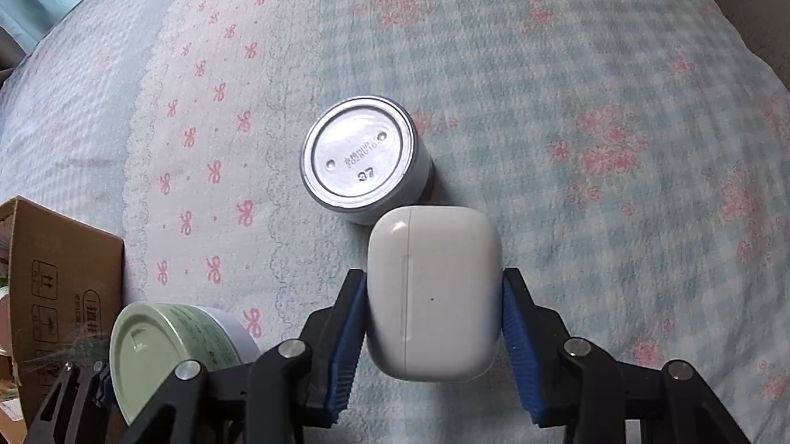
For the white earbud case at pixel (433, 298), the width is 3.9 centimeters.
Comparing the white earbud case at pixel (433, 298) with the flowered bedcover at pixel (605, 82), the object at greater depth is the flowered bedcover.
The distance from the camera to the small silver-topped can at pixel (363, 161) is 14.3 centimeters.
